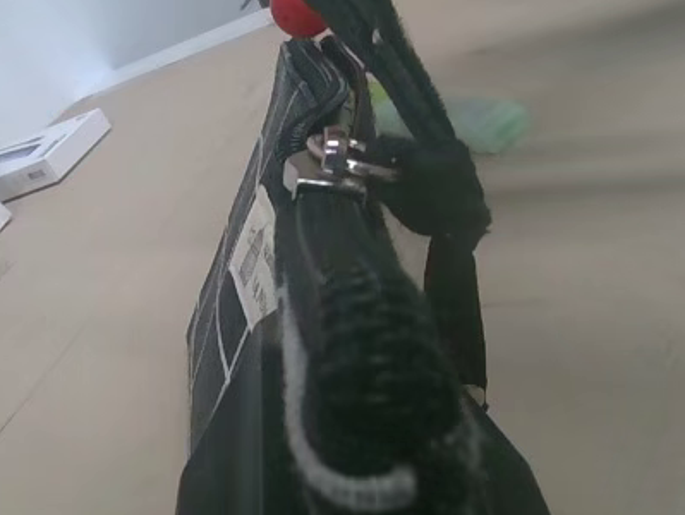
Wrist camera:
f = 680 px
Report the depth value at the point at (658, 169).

The point at (658, 169) sits about 23.7 cm away.

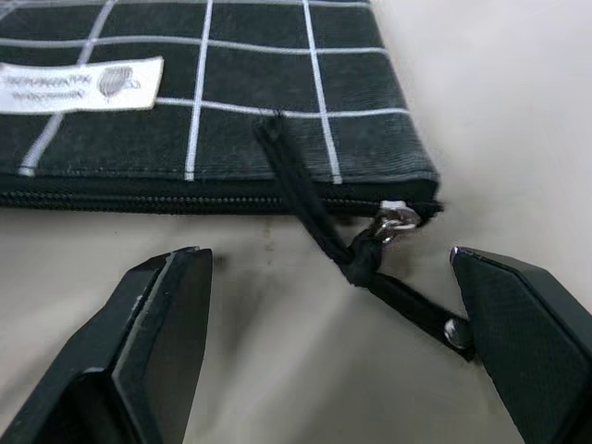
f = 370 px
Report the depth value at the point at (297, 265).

The point at (297, 265) sits about 10.7 cm away.

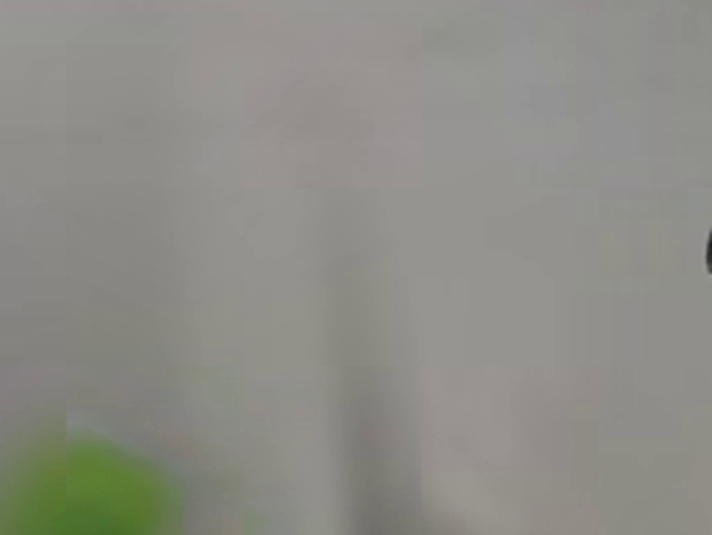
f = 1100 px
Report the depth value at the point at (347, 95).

The point at (347, 95) sits about 29.9 cm away.

